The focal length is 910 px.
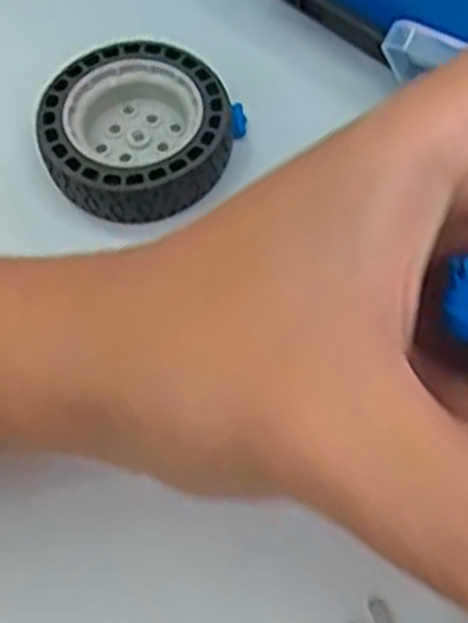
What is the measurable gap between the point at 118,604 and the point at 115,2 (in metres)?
0.278

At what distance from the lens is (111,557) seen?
239mm

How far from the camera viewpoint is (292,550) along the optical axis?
236 mm

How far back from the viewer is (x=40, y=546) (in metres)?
0.242

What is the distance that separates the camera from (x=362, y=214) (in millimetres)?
139

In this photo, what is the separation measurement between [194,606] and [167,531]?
0.066 ft

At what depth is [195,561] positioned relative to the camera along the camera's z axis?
0.236 m

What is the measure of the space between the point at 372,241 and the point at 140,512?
130 millimetres

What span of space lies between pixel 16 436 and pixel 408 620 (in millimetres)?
117

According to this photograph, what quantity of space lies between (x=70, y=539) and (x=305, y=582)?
2.45 inches

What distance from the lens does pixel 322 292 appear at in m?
0.137

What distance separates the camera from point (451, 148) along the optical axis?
0.137 metres

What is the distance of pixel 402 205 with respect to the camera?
0.138 m

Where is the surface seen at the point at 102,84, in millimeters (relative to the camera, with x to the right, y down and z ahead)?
(-43, -74, 299)

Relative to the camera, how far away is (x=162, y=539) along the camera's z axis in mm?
239

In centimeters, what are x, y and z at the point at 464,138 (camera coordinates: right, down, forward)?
(3.5, -2.7, 13.7)

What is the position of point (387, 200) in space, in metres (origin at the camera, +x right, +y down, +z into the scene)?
(0.024, -0.017, 0.138)
